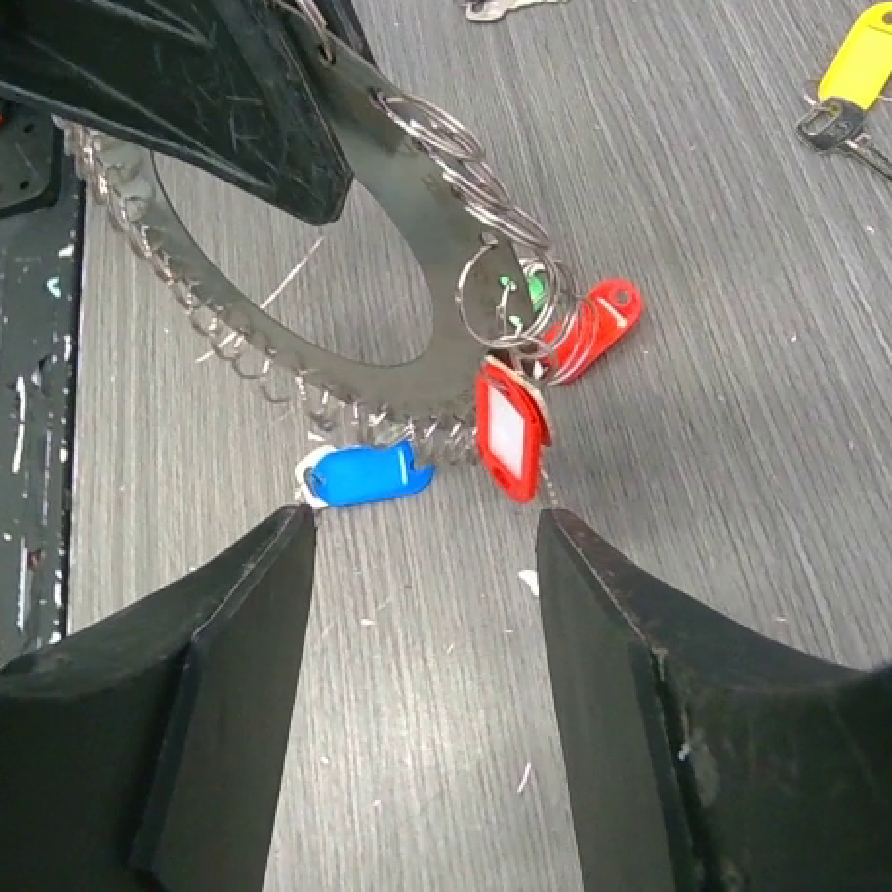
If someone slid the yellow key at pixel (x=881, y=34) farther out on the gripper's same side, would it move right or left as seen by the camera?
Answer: Right.
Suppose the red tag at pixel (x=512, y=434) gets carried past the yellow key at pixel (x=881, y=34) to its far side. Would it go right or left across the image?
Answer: Right.
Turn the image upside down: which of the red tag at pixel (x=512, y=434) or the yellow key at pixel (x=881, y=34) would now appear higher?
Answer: The red tag.
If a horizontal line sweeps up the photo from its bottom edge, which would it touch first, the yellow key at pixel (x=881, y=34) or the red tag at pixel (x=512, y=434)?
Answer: The red tag.
